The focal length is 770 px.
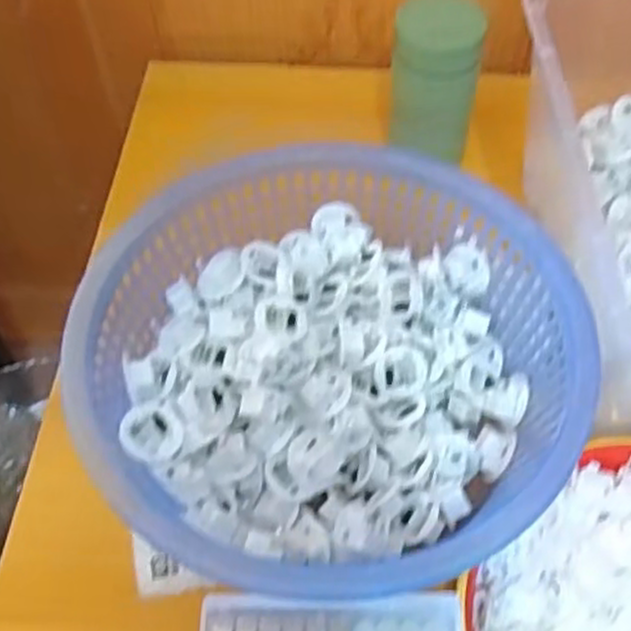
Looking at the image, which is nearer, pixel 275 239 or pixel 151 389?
pixel 151 389

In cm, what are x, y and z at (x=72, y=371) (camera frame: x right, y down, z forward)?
(-12.5, 3.0, 39.6)

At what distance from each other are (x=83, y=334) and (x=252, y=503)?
132 millimetres

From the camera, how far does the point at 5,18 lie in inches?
28.38

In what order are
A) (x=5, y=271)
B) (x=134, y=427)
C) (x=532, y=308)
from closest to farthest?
(x=134, y=427)
(x=532, y=308)
(x=5, y=271)

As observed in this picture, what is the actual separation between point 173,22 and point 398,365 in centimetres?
41.4

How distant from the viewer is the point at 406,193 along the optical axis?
49.3 cm

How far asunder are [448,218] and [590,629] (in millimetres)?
252

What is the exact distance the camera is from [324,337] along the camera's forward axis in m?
0.47

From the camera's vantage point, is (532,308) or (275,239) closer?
(532,308)

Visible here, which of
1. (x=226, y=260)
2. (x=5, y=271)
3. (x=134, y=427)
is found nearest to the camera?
(x=134, y=427)

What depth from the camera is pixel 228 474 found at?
16.21 inches

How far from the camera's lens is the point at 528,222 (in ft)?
1.47

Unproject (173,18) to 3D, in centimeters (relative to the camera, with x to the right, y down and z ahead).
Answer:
(-12.6, -26.2, 70.4)

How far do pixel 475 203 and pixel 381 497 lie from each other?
0.608 feet

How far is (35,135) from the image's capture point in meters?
0.82

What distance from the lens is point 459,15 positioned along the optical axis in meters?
0.54

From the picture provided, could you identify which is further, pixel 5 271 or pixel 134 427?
pixel 5 271

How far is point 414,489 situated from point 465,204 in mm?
176

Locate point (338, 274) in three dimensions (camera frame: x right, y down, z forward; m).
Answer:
(0.015, -0.026, 0.503)

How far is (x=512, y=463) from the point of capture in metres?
0.43

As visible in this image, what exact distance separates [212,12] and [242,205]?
0.29 metres

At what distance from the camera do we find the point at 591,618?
1.297ft
